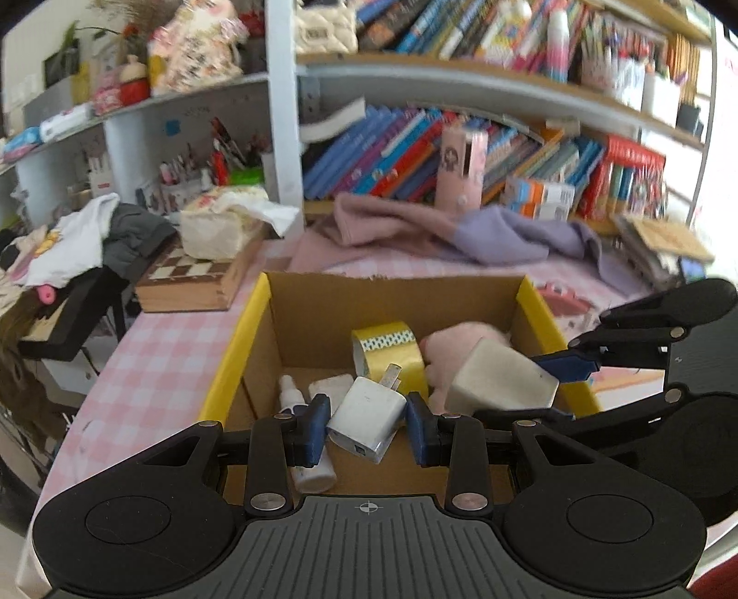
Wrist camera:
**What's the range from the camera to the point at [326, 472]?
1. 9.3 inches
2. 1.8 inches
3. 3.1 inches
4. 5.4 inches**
1

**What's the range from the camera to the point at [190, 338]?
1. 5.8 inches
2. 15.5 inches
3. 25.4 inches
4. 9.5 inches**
2

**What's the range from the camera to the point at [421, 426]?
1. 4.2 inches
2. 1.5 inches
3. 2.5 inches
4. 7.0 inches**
1

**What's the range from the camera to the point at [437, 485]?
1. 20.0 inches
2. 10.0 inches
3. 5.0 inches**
2

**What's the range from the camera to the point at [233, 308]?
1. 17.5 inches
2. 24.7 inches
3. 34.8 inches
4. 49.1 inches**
1

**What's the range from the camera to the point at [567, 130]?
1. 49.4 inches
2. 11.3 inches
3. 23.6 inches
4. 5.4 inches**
3

